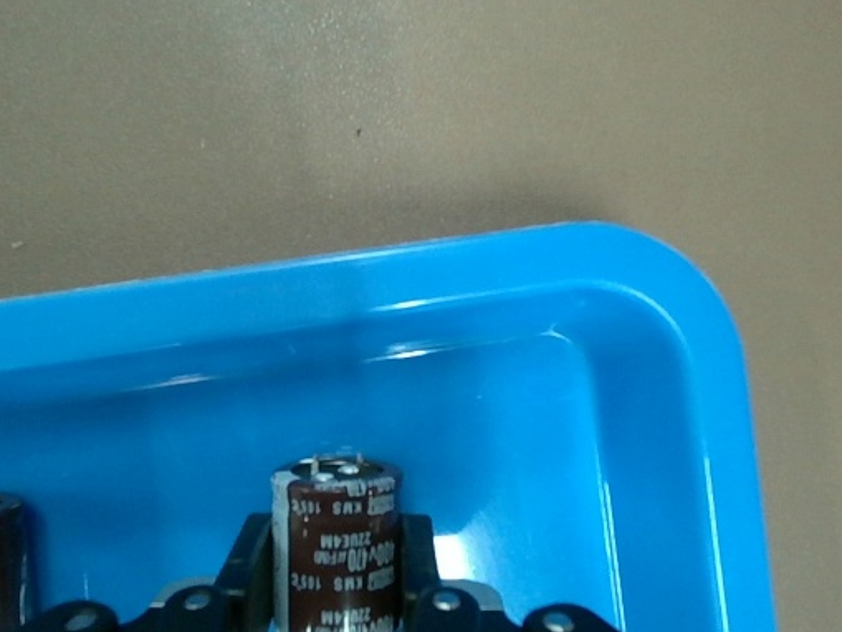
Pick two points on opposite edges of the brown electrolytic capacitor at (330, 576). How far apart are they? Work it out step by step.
Real size ≈ 2.7 cm
Edges: (274, 577), (398, 575)
Apparent size = √((398 - 274)² + (577 - 575)²) = 124 px
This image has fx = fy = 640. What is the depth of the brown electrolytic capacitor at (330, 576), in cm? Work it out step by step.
Distance = focal length × real size / apparent size = 640 × 2.7 / 124 = 13.9 cm
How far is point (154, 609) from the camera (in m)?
0.125
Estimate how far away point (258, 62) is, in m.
0.162
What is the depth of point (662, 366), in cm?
14.6
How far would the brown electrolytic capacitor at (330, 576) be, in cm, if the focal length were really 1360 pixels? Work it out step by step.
Distance = focal length × real size / apparent size = 1360 × 2.7 / 124 = 29.6 cm
